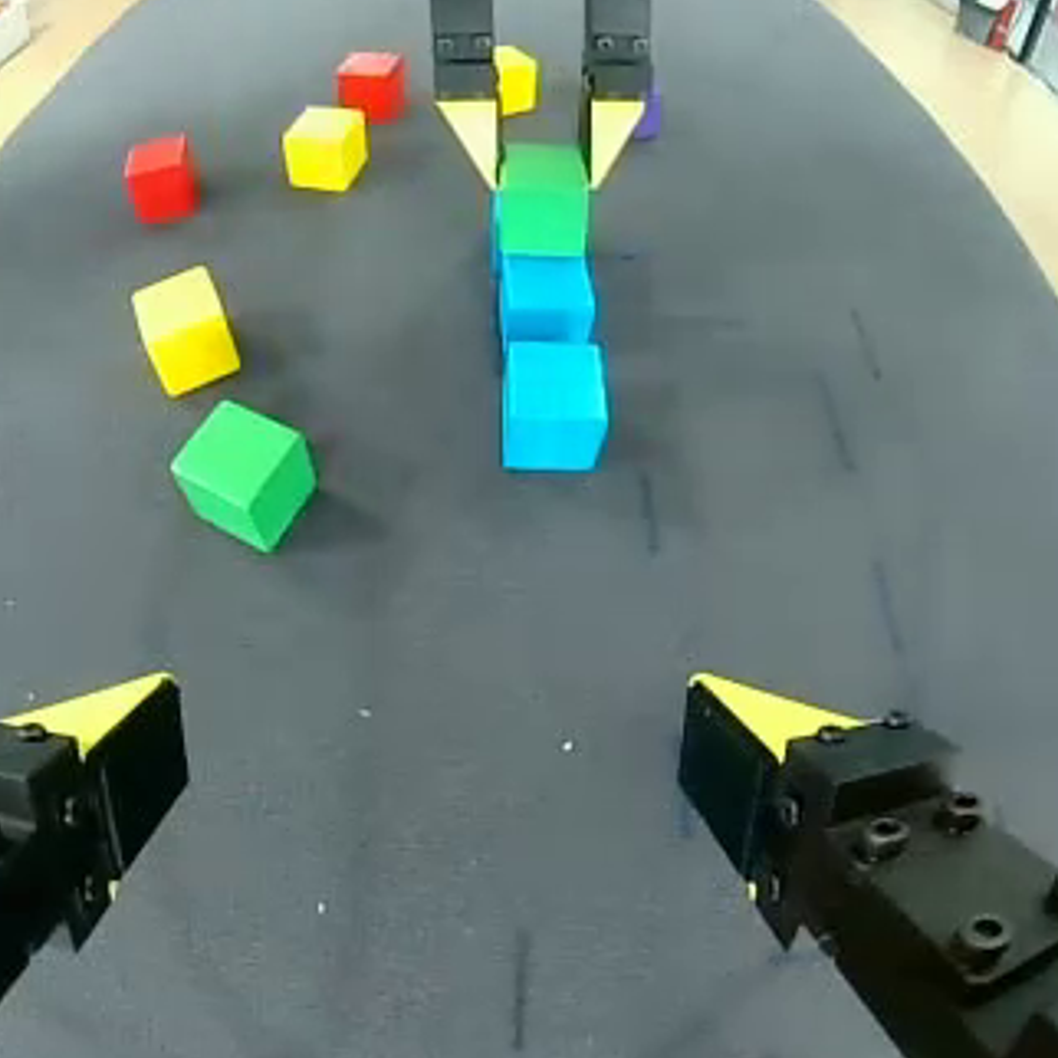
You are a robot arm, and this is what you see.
- If this photo were printed on thin paper and held up to a light, would the red cube at (156, 172) look to the left or right of the blue cube at (550, 382) when seen from the back?
- Right.
- To move the view from the red cube at (156, 172) over to the blue cube at (550, 382), should the frame pan right or left?
- Right.
